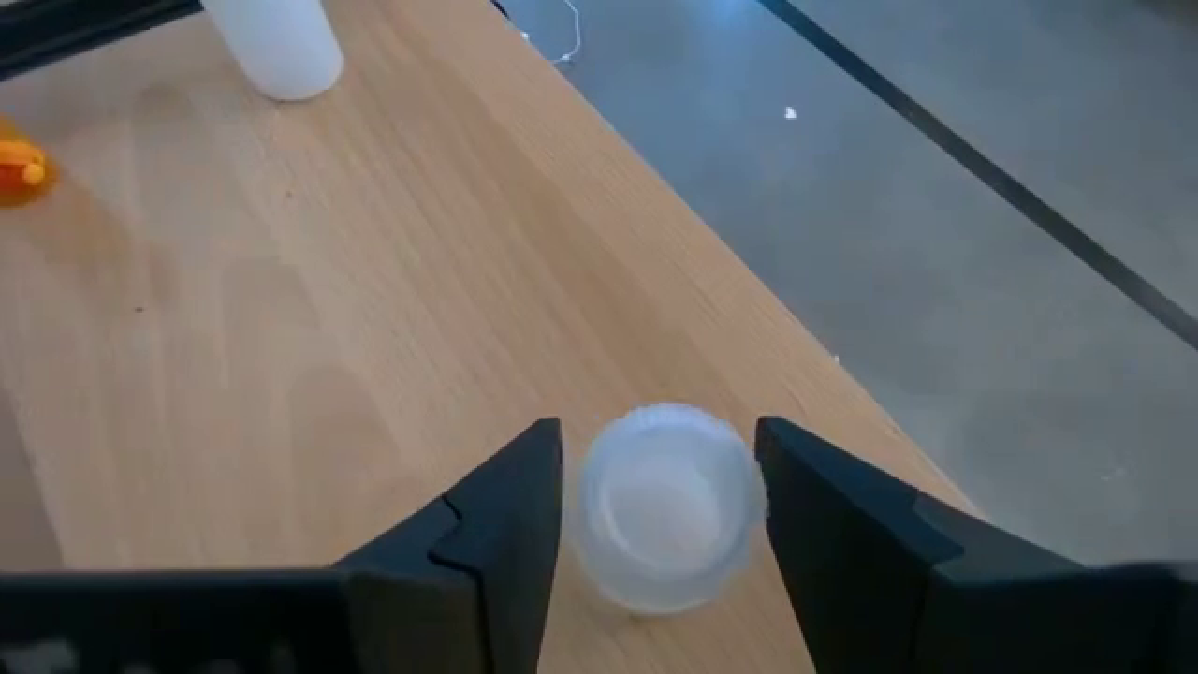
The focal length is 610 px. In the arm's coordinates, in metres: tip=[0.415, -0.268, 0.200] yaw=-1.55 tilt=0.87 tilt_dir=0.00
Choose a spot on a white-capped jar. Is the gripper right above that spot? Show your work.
White-capped jar: pixel (656, 504)
Going straight down, the gripper lands at: (670, 440)
Offset right in the picture ≈ -0.003 m
Offset up in the picture ≈ -0.013 m
Picture right, in the arm's axes = (cos(yaw), sin(yaw)) = (cos(-1.55), sin(-1.55)) = (0.021, -1.000)
Picture up, in the arm's axes = (-sin(yaw), cos(yaw)) = (1.000, 0.021)
Move = offset right × picture right + offset up × picture up = -0.003 × (0.021, -1.000) + (-0.013) × (1.000, 0.021) = (-0.013, 0.003) m
Target = tip + move = (0.415, -0.268) + (-0.013, 0.003) = (0.402, -0.265) m
Length of the move = √((-0.013)² + 0.003²) = 0.013 m
Lined up (within 0.02 m)? 0.013 < 0.02, so yes
